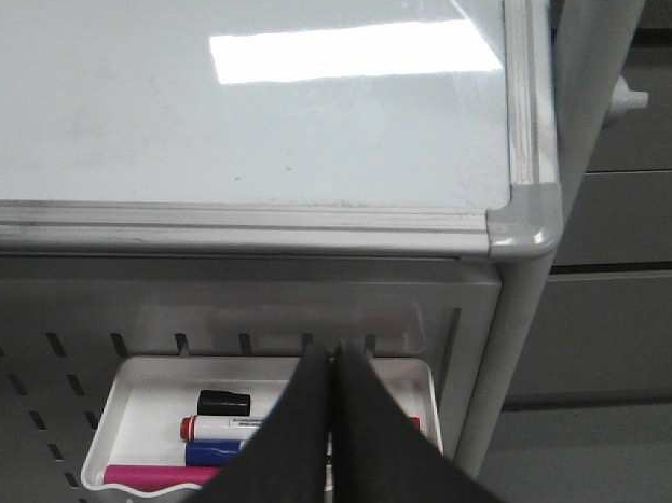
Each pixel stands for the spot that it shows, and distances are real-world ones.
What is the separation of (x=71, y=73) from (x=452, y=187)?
177 mm

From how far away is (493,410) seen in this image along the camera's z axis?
1.234 ft

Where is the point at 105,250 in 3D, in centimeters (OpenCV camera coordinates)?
(-10.0, -0.1, 22.9)

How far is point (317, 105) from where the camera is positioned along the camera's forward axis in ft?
0.777

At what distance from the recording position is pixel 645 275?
856mm

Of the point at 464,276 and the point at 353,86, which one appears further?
the point at 464,276

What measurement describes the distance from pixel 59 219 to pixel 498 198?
188 mm

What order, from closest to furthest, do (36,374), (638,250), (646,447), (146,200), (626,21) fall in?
(626,21) < (146,200) < (36,374) < (638,250) < (646,447)

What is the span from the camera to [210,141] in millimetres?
233

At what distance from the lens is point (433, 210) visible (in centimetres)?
22.7

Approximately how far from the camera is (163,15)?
0.797ft

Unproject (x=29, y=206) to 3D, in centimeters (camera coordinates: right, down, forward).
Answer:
(-13.1, -1.9, 22.8)

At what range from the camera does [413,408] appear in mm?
343

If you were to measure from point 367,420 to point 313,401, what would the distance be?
10 mm

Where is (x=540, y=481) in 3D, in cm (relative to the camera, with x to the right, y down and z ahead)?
(41.6, 46.8, 109.1)

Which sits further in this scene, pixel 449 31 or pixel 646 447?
pixel 646 447

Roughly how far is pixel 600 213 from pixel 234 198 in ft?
2.287

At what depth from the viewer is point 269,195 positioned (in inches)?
9.01

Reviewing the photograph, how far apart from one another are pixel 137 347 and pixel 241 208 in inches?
7.11

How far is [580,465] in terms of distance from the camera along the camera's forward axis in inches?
43.25

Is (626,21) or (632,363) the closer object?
(626,21)

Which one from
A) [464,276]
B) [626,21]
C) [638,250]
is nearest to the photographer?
[626,21]

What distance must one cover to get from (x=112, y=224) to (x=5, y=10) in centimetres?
11.5
